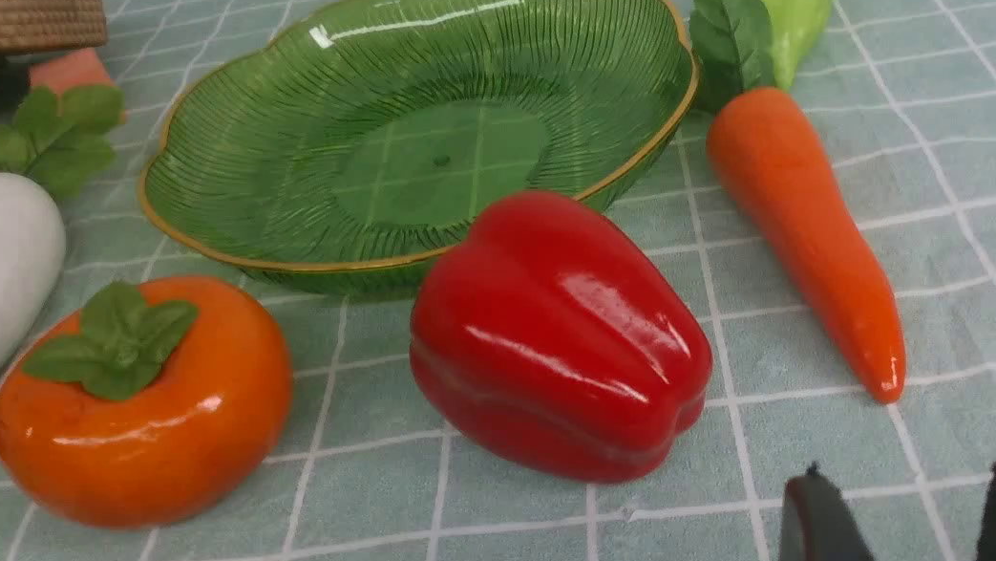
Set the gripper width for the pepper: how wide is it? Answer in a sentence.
Edge to edge, the pepper spans 86 millimetres.
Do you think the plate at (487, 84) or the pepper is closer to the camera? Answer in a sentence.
Weighing the plate at (487, 84) against the pepper for camera distance, the nearer is the pepper.
